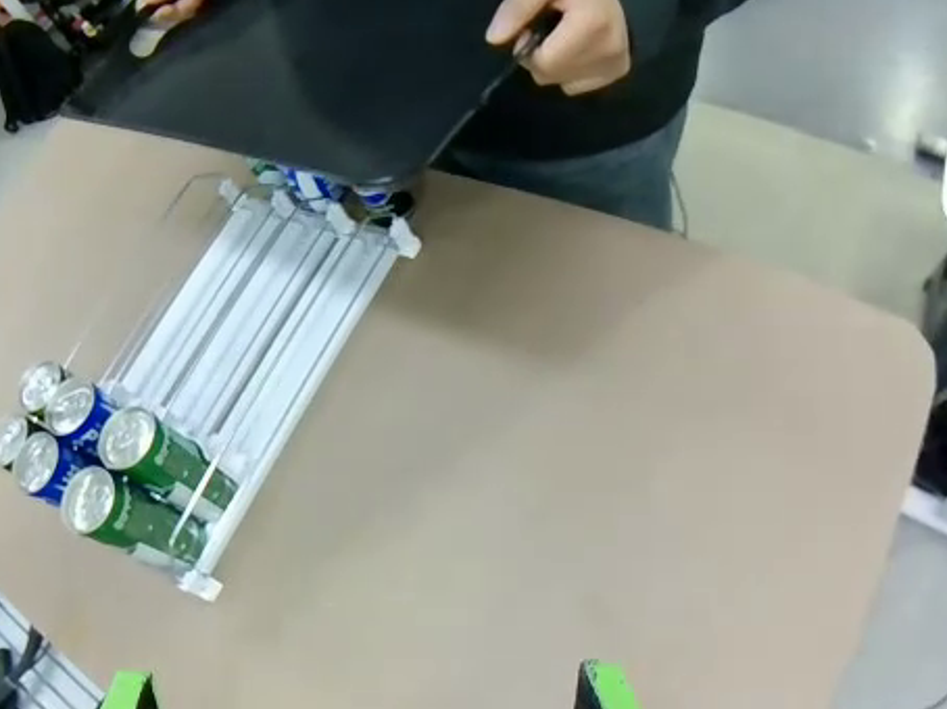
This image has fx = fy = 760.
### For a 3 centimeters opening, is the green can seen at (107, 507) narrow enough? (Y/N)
N

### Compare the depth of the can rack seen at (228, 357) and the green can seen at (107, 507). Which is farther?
the can rack

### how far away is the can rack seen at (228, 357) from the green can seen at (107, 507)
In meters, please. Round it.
0.24 meters

